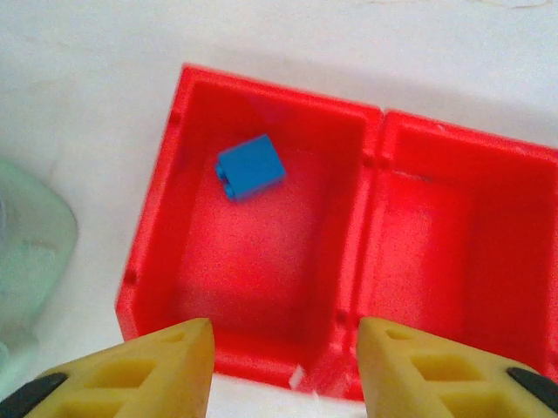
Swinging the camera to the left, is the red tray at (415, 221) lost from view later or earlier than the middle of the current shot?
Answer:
Earlier.
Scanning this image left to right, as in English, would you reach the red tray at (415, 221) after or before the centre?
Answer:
After.
